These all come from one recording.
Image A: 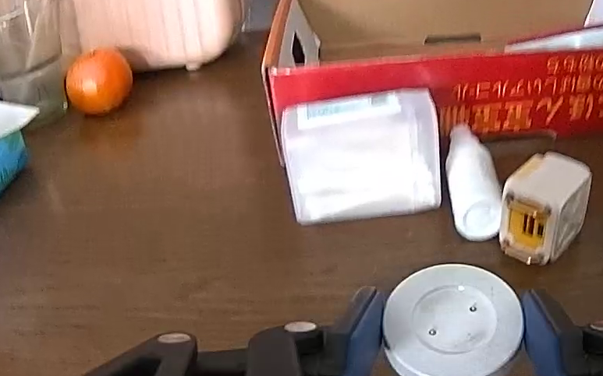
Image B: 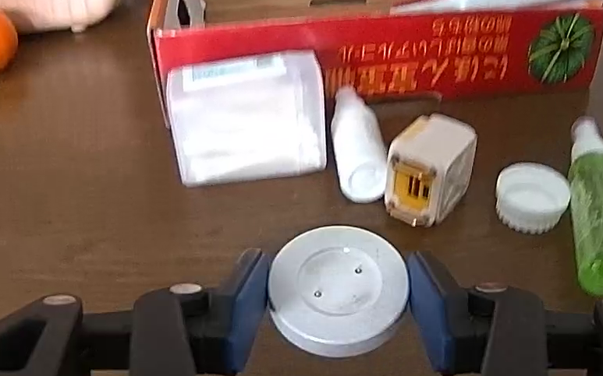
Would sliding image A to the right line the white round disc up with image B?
no

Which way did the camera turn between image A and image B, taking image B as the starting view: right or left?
left

